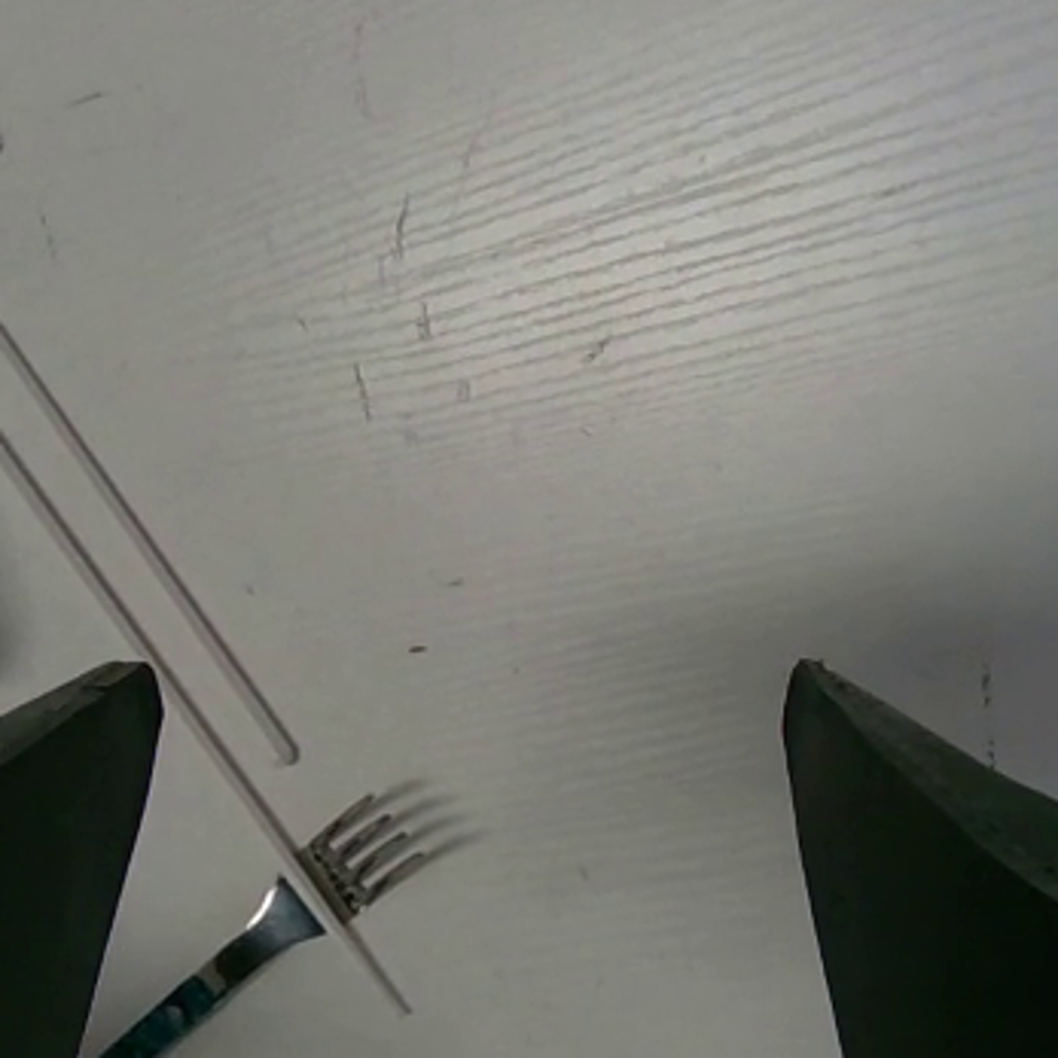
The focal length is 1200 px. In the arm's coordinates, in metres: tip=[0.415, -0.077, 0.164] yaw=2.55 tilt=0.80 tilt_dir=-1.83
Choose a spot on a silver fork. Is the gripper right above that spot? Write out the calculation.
Silver fork: pixel (358, 858)
Where the gripper would land: (691, 548)
Gap right in the image ≈ -0.093 m
Gap up in the image ≈ -0.094 m
Image right, in the arm's axes = (cos(yaw), sin(yaw)) = (cos(2.55), sin(2.55)) = (-0.830, 0.558)
Image up, in the arm's axes = (-sin(yaw), cos(yaw)) = (-0.558, -0.830)
Move = gap right · image right + gap up · image up = -0.093 · (-0.830, 0.558) + (-0.094) · (-0.558, -0.830) = (0.130, 0.026) m
New position = tip + move = (0.415, -0.077) + (0.130, 0.026) = (0.545, -0.051) m
Length of the move = √(0.130² + 0.026²) = 0.133 m
Lined up (within 0.02 m)? 0.133 ≥ 0.02, so no
